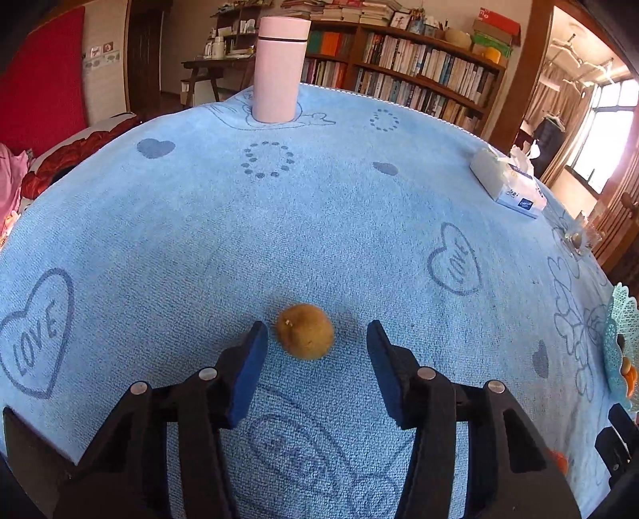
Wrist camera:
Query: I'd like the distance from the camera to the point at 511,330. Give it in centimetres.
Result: The depth is 14.7 centimetres.
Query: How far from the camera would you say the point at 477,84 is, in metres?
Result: That's 0.756 metres.
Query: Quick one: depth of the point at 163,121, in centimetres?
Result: It's roughly 18.3 centimetres from the lens.
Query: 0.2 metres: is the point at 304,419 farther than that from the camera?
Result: no
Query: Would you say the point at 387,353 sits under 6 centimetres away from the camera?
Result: no
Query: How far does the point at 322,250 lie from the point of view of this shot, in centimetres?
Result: That's 16.1 centimetres.
